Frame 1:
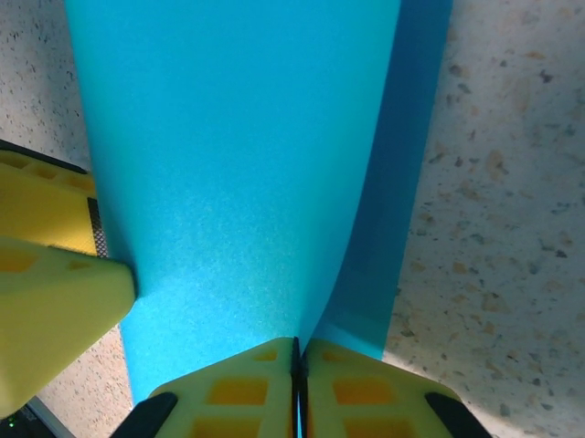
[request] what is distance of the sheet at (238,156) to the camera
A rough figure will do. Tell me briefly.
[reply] The sheet at (238,156) sits about 10 cm away.
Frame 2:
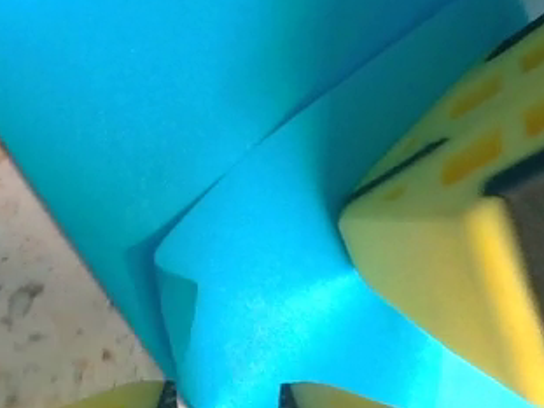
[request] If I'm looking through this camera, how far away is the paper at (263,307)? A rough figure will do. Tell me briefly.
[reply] Close to 12 cm.
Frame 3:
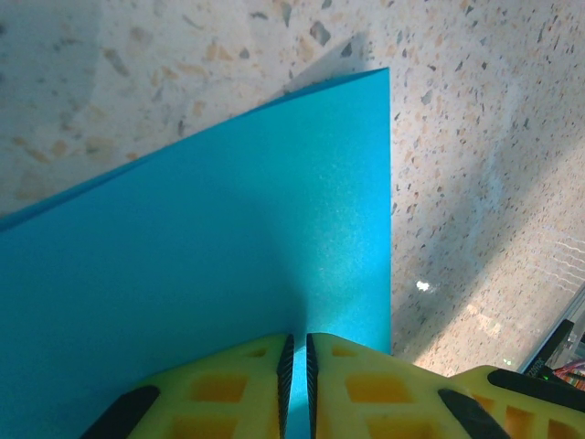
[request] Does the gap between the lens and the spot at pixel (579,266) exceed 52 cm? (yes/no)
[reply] No
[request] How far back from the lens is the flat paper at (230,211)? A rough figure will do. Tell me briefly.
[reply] Maybe 6 cm.
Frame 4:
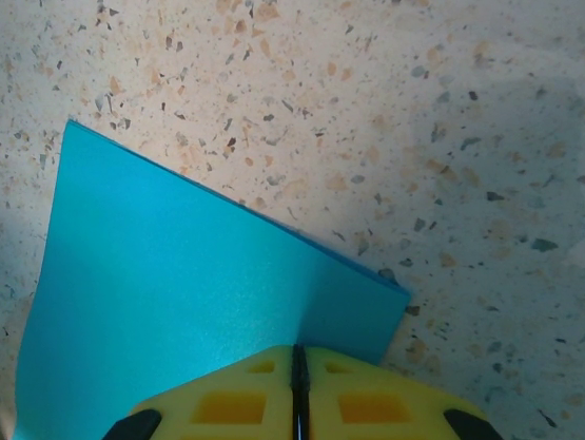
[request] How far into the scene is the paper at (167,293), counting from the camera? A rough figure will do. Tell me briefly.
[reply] The paper at (167,293) sits about 11 cm away.
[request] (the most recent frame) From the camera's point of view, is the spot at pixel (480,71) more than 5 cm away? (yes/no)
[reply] Yes
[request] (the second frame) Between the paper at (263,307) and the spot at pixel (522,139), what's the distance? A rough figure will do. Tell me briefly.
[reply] 5 cm
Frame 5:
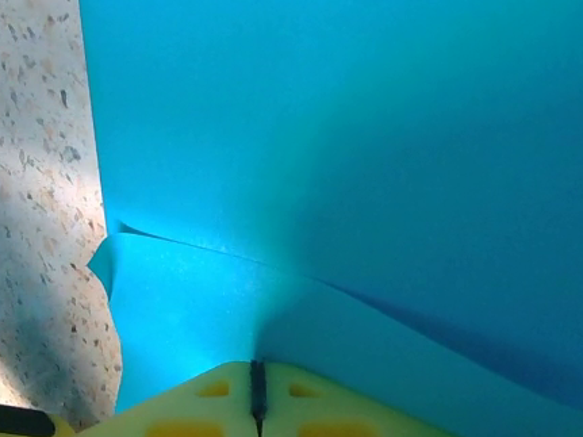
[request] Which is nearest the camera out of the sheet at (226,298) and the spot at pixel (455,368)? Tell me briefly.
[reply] The spot at pixel (455,368), I think.
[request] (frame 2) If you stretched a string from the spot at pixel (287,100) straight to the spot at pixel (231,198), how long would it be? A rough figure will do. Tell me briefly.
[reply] My estimate is 2 cm.
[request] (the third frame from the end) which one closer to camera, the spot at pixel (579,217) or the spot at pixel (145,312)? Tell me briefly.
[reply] I'd say the spot at pixel (145,312).
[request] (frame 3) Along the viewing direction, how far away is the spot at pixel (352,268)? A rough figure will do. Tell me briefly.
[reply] Roughly 9 cm from the viewpoint.
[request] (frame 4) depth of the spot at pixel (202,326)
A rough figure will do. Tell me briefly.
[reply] It's roughly 10 cm from the lens.
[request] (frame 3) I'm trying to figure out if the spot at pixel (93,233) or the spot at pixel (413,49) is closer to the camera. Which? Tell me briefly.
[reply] I'd say the spot at pixel (93,233).
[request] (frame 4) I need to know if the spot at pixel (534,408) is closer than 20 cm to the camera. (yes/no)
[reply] Yes
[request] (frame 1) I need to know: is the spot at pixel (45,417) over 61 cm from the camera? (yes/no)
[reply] No
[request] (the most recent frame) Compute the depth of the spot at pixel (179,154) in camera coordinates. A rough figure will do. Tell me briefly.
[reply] Close to 9 cm.
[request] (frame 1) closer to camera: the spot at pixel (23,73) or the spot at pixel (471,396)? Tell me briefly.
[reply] The spot at pixel (471,396) is the nearer one.
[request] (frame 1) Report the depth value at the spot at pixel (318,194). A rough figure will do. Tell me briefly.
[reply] 9 cm, roughly.
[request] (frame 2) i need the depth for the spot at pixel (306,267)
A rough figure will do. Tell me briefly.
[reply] 12 cm.
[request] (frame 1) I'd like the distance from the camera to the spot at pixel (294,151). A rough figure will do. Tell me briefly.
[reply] I'd estimate 9 cm.
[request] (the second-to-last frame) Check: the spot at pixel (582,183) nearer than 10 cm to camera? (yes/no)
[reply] Yes
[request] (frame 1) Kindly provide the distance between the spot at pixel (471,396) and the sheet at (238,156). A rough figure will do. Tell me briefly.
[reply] Roughly 8 cm in a straight line.
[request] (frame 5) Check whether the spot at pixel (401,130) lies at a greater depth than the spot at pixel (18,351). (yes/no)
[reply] No
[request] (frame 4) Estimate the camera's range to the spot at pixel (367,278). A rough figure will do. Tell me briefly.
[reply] 8 cm.
